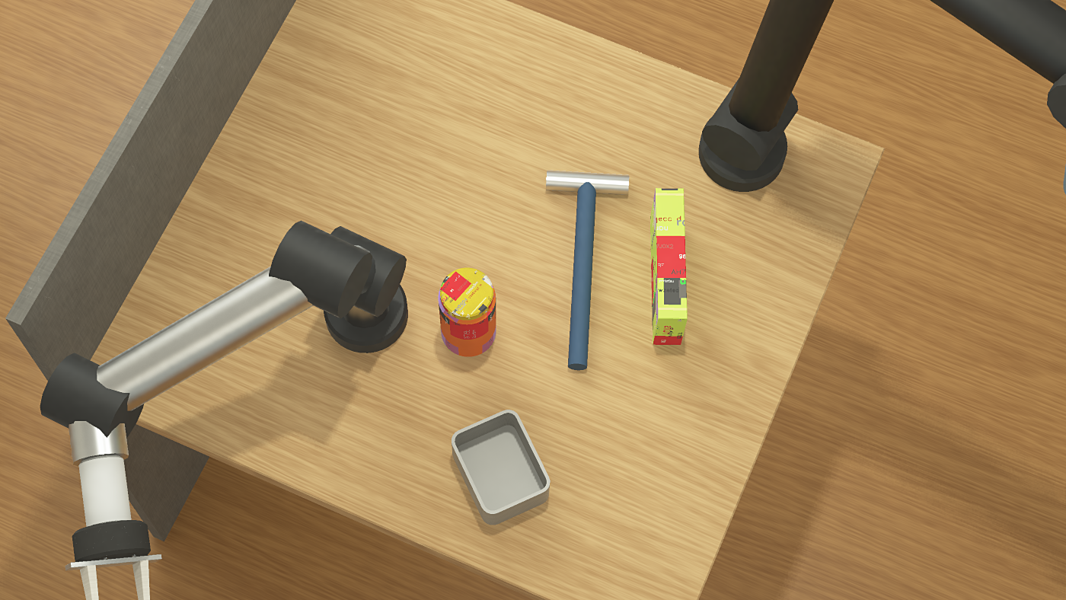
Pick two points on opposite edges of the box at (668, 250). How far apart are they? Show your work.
Actual size: about 20.1 cm
Opposite edges: (667, 188), (670, 344)
Size in the image = sqrt((670 - 667)^2 + (344 - 188)^2) = 156 px
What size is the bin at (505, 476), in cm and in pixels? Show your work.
Actual size: about 12.9 cm
Opposite edges: (479, 421), (522, 513)
Size in the image = sqrt((522 - 479)^2 + (513 - 421)^2) = 102 px
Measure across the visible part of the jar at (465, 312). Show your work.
Actual size: about 6.9 cm
Opposite edges: (439, 313), (494, 311)
Size in the image = sqrt((494 - 439)^2 + (313 - 311)^2) = 55 px
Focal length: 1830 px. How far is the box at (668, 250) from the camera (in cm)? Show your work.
Depth = focal length * actual size / size in the image = 1830 * 20.1 / 156 = 235.8 cm
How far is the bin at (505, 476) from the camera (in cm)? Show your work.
Depth = focal length * actual size / size in the image = 1830 * 12.9 / 102 = 231.4 cm
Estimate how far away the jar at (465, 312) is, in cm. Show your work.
Depth = focal length * actual size / size in the image = 1830 * 6.9 / 55 = 229.6 cm
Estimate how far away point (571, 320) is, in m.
2.375
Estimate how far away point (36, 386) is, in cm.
310.5
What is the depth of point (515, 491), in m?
2.303
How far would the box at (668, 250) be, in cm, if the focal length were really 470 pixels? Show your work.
Depth = focal length * actual size / size in the image = 470 * 20.1 / 156 = 60.6 cm
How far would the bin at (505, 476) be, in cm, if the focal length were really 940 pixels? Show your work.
Depth = focal length * actual size / size in the image = 940 * 12.9 / 102 = 118.9 cm
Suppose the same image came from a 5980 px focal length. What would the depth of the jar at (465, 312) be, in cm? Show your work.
Depth = focal length * actual size / size in the image = 5980 * 6.9 / 55 = 750.2 cm
